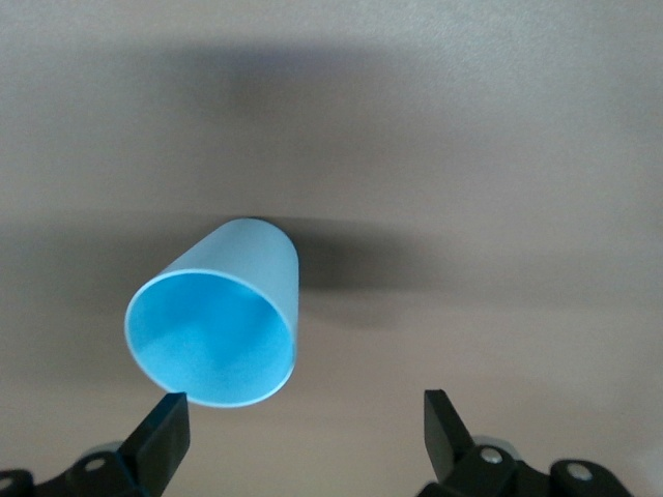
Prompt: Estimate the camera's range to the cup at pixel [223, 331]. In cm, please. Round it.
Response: 23 centimeters

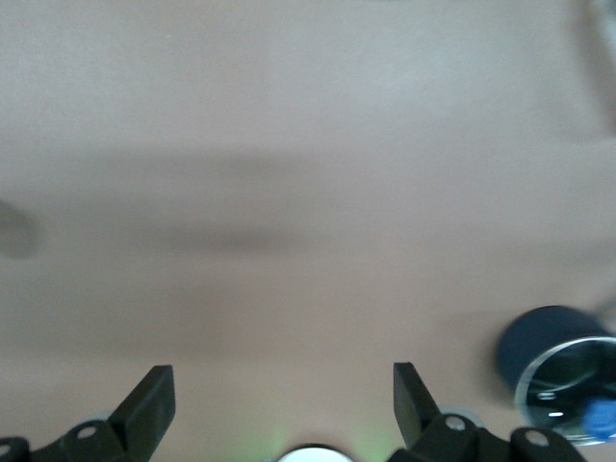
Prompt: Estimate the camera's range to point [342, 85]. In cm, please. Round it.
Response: 46 centimeters

